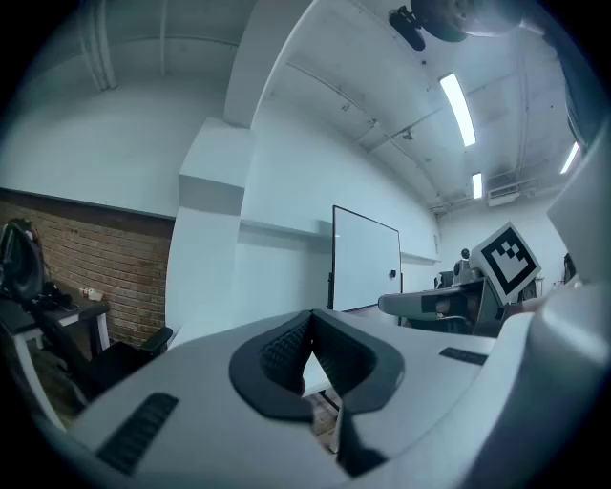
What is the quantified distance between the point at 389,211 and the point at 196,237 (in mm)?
2361

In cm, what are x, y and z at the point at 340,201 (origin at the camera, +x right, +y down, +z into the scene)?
(35.2, -42.7, 144.9)

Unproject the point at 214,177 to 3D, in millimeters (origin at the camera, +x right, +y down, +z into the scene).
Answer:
(-534, -380, 707)

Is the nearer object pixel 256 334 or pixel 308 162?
pixel 256 334

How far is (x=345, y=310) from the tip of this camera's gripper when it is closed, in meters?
1.130

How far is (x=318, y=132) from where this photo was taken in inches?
58.48

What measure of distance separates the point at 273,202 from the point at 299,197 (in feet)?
0.803

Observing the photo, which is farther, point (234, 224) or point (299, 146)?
point (299, 146)

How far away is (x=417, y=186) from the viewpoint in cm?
268.2

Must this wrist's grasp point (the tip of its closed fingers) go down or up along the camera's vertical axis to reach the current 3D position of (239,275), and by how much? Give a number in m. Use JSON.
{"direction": "down", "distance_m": 0.192}

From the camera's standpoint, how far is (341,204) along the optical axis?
144.5 centimetres

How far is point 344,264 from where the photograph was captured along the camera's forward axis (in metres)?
1.142

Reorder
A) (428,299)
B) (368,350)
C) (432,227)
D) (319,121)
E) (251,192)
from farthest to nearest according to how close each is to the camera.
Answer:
1. (432,227)
2. (319,121)
3. (251,192)
4. (428,299)
5. (368,350)

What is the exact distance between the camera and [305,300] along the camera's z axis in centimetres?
124.5

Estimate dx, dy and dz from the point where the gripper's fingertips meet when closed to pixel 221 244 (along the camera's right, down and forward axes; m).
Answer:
(-0.537, -0.040, 0.713)

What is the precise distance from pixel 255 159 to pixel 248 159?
0.244 metres

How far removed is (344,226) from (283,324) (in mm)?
1185

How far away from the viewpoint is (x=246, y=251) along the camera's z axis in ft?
3.468

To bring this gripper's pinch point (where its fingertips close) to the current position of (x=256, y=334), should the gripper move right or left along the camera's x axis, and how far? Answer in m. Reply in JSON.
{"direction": "left", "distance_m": 0.037}

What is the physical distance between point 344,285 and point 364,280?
0.262 meters

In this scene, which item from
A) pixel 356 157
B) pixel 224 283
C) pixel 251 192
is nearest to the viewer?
pixel 224 283

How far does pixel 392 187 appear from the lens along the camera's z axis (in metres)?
2.228

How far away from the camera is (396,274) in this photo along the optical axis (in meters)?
1.568

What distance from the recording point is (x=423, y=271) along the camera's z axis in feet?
8.870

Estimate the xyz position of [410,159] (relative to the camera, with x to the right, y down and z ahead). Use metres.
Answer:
(1.827, -1.466, 2.012)

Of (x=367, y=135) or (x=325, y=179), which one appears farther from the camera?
(x=367, y=135)

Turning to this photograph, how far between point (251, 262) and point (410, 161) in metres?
2.982
